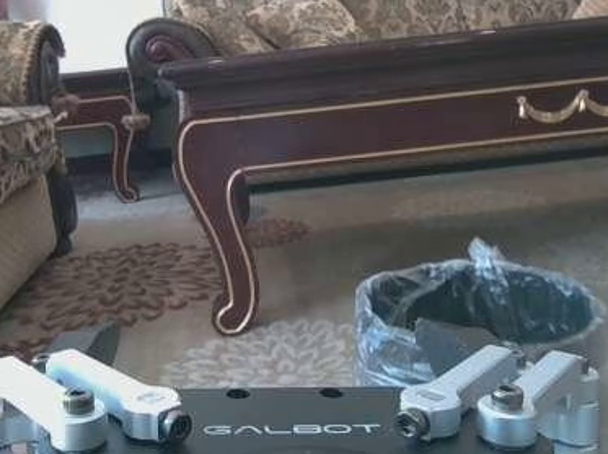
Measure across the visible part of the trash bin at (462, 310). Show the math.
Physical size ≈ 22.6 cm
Edge pixels: (356, 318), (598, 300)
Size in pixels = √((598 - 356)² + (318 - 300)²) = 243 px
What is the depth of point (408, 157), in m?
1.124
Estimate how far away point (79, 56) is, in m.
3.134
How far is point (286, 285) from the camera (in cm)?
143.1
